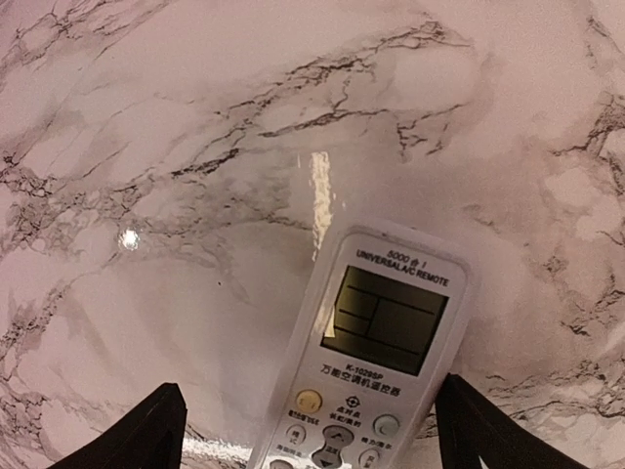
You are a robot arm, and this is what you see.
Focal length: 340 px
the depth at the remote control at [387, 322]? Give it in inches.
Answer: 3.7 in
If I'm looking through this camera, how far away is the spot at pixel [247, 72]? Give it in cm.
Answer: 12.5 cm
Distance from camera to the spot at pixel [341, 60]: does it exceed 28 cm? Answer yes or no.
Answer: No
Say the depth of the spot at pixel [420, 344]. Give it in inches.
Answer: 3.6 in
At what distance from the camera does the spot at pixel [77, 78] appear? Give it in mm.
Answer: 145 mm
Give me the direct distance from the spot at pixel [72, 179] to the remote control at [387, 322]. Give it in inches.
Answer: 6.2 in
